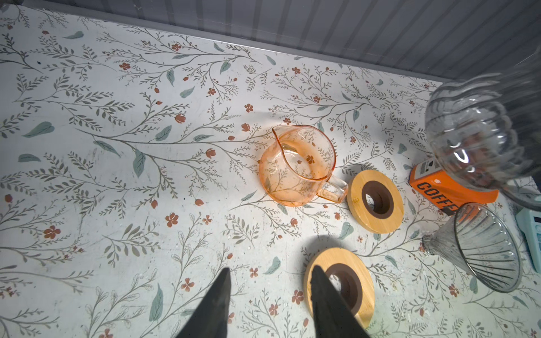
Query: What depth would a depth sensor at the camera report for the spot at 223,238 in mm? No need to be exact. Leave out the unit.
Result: 264
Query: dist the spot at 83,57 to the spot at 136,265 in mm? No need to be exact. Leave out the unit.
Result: 318
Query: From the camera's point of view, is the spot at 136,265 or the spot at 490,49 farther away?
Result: spot at 490,49
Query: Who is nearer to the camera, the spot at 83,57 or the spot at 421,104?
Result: spot at 83,57
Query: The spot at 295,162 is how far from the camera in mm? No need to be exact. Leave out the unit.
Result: 332
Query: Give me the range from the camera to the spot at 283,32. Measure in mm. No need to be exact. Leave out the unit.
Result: 430
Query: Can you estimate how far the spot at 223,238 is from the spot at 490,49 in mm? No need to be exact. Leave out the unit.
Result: 781
